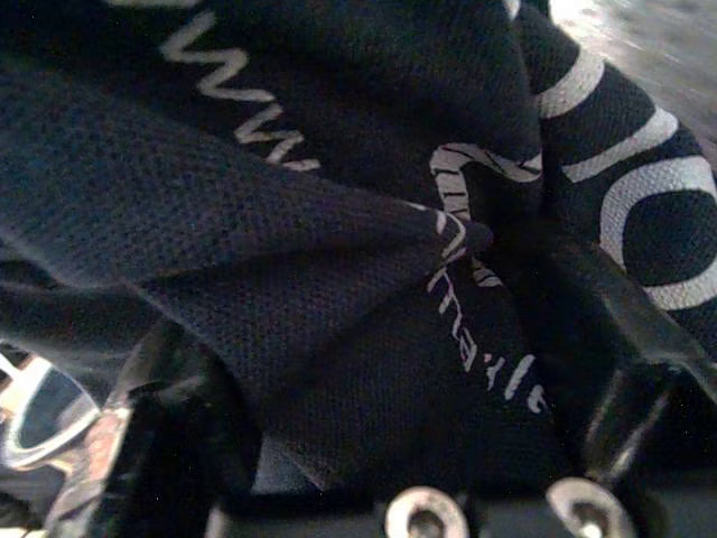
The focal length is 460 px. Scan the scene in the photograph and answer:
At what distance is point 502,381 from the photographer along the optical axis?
0.278ft

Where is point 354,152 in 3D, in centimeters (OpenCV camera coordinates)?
(-0.1, -1.7, 6.9)

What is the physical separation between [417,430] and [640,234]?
0.052m

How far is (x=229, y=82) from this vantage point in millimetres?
59

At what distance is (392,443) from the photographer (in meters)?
0.075

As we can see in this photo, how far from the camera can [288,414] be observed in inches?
2.55

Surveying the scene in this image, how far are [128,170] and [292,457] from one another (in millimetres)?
46

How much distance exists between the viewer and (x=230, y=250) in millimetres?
52

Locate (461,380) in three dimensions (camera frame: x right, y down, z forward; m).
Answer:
(0.019, 0.022, 0.083)

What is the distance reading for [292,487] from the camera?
0.243 ft

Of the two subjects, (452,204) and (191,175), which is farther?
(452,204)

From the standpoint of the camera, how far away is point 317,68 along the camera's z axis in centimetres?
6.0

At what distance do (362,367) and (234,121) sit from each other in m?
0.040

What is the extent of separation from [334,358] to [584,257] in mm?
42

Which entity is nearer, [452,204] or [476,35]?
[476,35]

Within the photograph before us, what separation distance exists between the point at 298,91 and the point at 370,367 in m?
0.042

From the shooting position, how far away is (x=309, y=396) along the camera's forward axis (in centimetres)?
6.5

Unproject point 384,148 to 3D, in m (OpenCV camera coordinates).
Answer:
(0.004, -0.018, 0.071)

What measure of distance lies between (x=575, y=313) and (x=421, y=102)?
0.038 metres

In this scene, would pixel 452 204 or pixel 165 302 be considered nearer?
pixel 165 302

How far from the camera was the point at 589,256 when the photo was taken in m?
0.071
